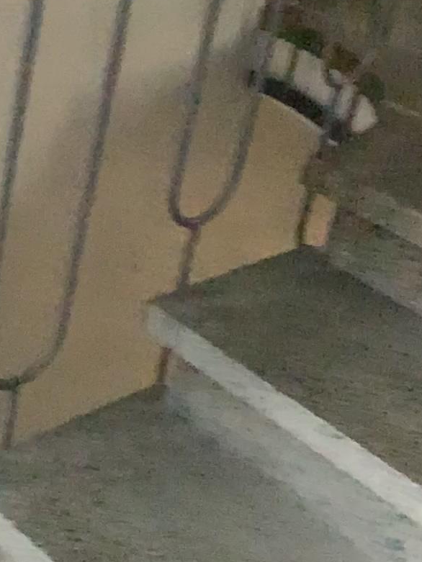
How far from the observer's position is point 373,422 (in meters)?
1.43

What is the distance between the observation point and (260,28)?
2.23 m

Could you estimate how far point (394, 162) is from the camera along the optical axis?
1783 millimetres

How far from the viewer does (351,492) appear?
1.46 m

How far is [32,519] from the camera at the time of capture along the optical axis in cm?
140

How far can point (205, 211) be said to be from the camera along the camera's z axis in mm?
2510

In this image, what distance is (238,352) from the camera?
1.52m

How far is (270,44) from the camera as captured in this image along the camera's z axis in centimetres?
218

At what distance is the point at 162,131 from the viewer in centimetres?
226
